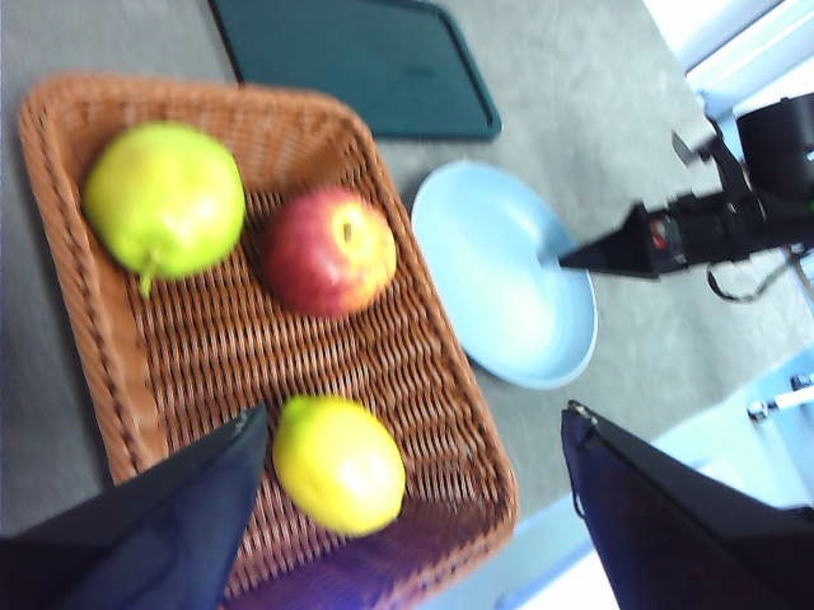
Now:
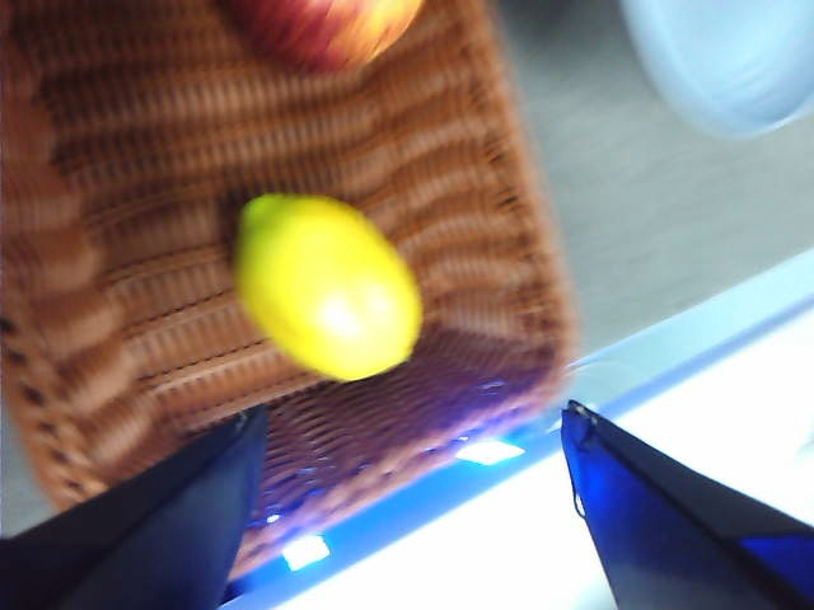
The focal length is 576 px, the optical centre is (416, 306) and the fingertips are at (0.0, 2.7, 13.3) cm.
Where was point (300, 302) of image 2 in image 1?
[327, 466]
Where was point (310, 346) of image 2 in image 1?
[333, 500]
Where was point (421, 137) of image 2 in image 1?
[396, 353]
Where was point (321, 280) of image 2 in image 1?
[342, 450]
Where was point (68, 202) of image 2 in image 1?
[156, 413]
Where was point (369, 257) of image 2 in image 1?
[372, 433]
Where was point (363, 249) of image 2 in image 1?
[368, 428]
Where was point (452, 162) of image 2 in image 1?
[419, 368]
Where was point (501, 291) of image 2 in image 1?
[459, 460]
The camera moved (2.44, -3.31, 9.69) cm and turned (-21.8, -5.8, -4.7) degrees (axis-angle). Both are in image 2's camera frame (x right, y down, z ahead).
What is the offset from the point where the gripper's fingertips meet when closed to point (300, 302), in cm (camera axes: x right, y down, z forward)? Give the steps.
Match in image 1: (327, 466)
Lens distortion: small
With the camera's turn undone = (327, 466) rotated by (21.8, 5.8, 4.7) degrees = (385, 237)
Parallax in x = 385 - 300 = 85 px
Pixels from centre = 385 - 416 = -31 px
Depth = (focal length * move right - pixels from centre * move ahead) / parallax = (576 * 2.44 - (-31) * 9.69) / 85 = (1405.44 - (-300.39)) / 85 = 1705.83 / 85 = 20.1 cm
Right of the camera = (x - centre x) * depth / focal length = (300 - 416) * 20.1 / 576 = -4.0 cm
Down from the camera = (y - centre y) * depth / focal length = (302 - 306) * 20.1 / 576 = -0.1 cm
Offset = (right, down, depth) - fingertips = (-4.0, -0.1, 20.1) - (0.0, 2.7, 13.3) = (-4.0, -2.8, 6.8) cm
Between the fingers? no
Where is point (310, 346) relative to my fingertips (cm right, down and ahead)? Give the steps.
Match in image 1: (333, 500)
Lens distortion: small
With the camera's turn undone = (333, 500) rotated by (21.8, 5.8, 4.7) degrees = (389, 269)
Parallax in x = 389 - 310 = 79 px
Pixels from centre = 389 - 416 = -27 px
Depth = (focal length * move right - pixels from centre * move ahead) / parallax = (576 * 2.44 - (-27) * 9.69) / 79 = (1405.44 - (-261.63)) / 79 = 1667.07 / 79 = 21.1 cm
Right of the camera = (x - centre x) * depth / focal length = (310 - 416) * 21.1 / 576 = -3.9 cm
Down from the camera = (y - centre y) * depth / focal length = (346 - 306) * 21.1 / 576 = 1.5 cm
Offset = (right, down, depth) - fingertips = (-3.9, 1.5, 21.1) - (0.0, 2.7, 13.3) = (-3.9, -1.2, 7.8) cm
Between the fingers? no
